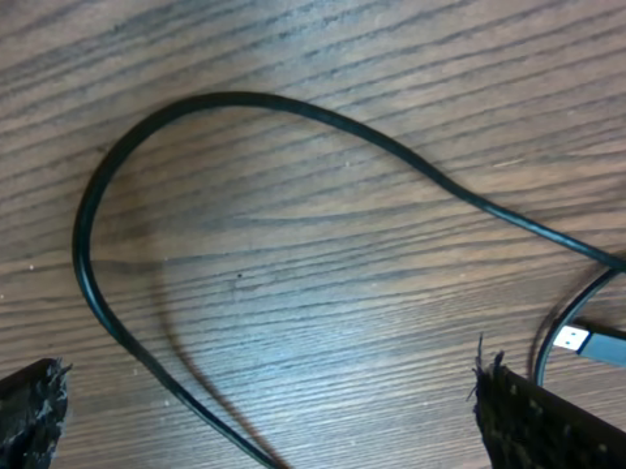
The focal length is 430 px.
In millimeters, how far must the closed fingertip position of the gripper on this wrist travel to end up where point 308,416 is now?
132

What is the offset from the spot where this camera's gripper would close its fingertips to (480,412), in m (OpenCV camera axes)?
(0.047, 0.006, 0.003)

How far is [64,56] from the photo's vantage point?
142 mm

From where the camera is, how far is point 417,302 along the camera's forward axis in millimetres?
200

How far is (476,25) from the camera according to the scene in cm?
16.2

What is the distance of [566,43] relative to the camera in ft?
0.559

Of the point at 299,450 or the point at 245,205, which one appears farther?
the point at 299,450

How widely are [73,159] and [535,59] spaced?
182mm

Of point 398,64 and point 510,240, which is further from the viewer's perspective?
point 510,240

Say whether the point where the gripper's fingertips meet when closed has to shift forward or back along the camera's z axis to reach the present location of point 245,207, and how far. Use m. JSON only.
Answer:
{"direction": "forward", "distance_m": 0.076}

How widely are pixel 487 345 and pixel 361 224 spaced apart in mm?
93

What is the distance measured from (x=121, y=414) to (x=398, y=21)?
0.686 feet

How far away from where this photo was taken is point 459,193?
7.16 inches

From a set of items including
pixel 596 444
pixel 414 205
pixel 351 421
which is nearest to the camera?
pixel 596 444

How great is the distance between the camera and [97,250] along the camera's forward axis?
0.547 ft

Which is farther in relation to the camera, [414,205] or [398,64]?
[414,205]

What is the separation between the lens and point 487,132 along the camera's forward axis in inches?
6.98

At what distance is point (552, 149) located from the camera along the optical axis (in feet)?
0.605

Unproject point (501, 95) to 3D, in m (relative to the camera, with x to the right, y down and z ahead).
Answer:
(0.074, -0.055, 0.173)

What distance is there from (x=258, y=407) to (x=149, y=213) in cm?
10.9

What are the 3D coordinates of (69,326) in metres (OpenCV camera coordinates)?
(-0.106, 0.040, 0.176)

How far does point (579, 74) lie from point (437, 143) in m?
0.061

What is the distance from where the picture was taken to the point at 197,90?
153 millimetres

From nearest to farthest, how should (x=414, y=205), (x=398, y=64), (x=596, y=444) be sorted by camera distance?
(x=596, y=444), (x=398, y=64), (x=414, y=205)

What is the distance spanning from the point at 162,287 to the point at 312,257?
6.6 centimetres

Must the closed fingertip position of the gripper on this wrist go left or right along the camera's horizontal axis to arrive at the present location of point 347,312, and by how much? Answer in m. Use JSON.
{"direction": "right", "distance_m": 0.025}

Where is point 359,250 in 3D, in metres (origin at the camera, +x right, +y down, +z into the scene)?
(0.020, 0.007, 0.186)
